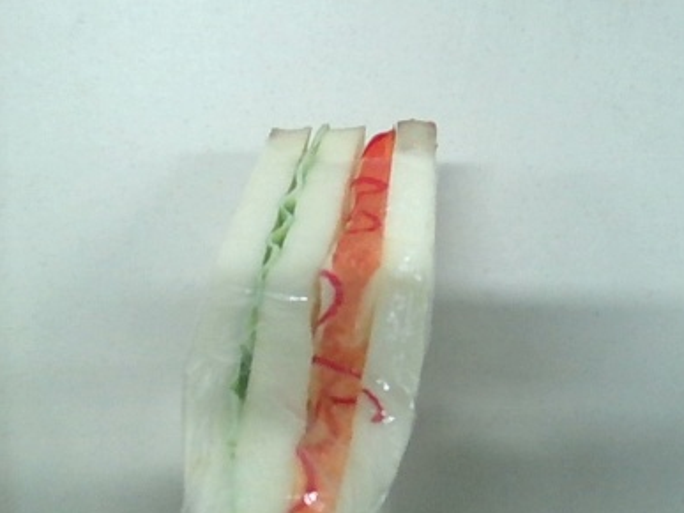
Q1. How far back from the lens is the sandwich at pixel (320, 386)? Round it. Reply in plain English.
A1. In camera coordinates, the sandwich at pixel (320, 386) has a depth of 5 inches.

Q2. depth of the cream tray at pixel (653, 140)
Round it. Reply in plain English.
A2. The camera is separated from the cream tray at pixel (653, 140) by 9 inches.

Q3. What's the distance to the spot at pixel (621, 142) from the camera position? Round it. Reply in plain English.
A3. The distance from the camera to the spot at pixel (621, 142) comes out to 9 inches.

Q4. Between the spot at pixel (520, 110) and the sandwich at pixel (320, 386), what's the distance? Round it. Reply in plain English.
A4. The sandwich at pixel (320, 386) lies at a distance from the spot at pixel (520, 110) of about 6 inches.

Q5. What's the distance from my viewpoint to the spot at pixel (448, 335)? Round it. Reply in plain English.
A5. The image puts the spot at pixel (448, 335) at a depth of 9 inches.

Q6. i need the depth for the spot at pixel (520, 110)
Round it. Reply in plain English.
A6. The z-distance from the camera to the spot at pixel (520, 110) is 9 inches.

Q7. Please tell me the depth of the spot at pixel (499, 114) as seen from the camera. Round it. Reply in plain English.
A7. The z-distance from the camera to the spot at pixel (499, 114) is 9 inches.

